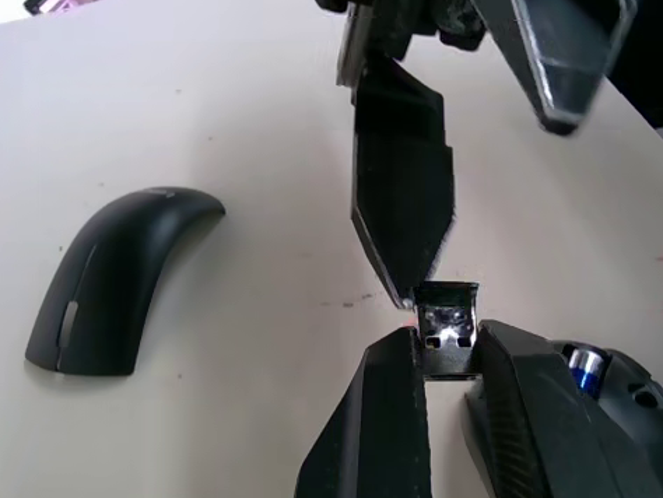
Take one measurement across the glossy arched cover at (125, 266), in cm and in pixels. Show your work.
Physical size ≈ 9.7 cm
Edges: (64, 372), (171, 188)
Size in pixels = √((171 - 64)² + (372 - 188)²) = 213 px
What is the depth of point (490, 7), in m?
0.07
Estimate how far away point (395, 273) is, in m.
0.13
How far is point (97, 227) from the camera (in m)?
0.25
